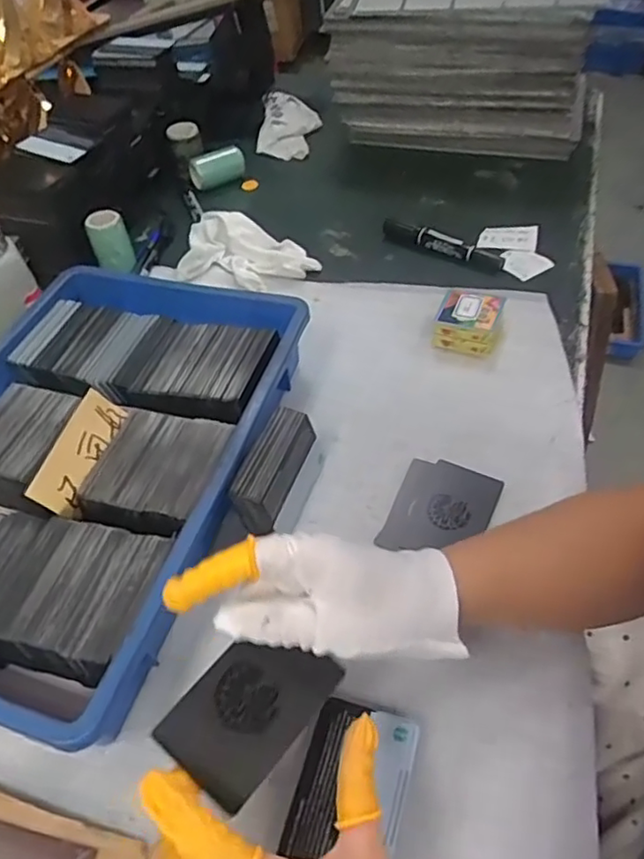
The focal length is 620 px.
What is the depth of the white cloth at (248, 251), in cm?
67.4
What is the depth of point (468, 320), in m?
0.56
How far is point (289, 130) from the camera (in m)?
0.87
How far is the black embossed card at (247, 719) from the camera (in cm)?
30.0
